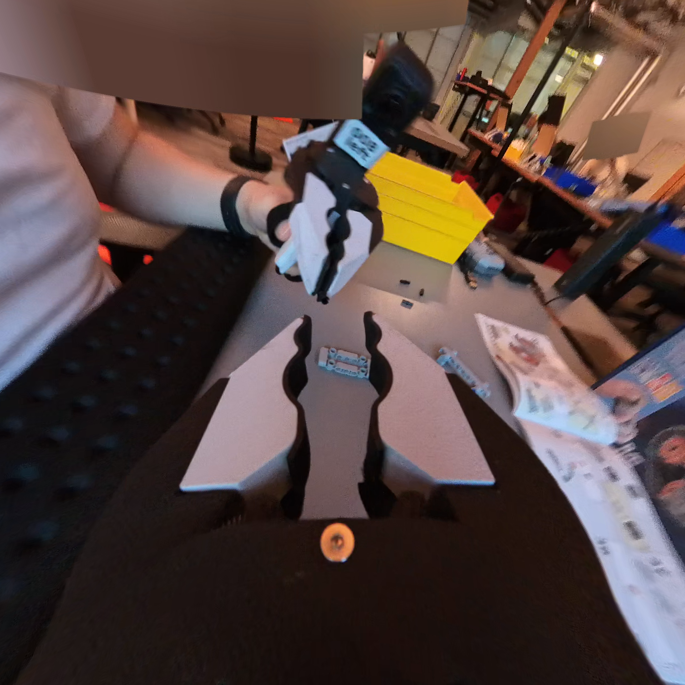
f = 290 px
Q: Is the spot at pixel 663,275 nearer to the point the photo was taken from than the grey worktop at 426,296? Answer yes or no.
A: No
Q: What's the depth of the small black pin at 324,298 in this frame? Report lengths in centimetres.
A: Its depth is about 18 centimetres.
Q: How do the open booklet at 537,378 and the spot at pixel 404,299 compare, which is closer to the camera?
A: The open booklet at 537,378 is closest.
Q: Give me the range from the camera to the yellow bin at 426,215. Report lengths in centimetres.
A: The yellow bin at 426,215 sits about 49 centimetres away.
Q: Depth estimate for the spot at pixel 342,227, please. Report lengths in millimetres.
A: That's 220 millimetres.
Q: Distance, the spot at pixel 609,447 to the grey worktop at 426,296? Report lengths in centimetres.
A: Estimated: 28 centimetres.
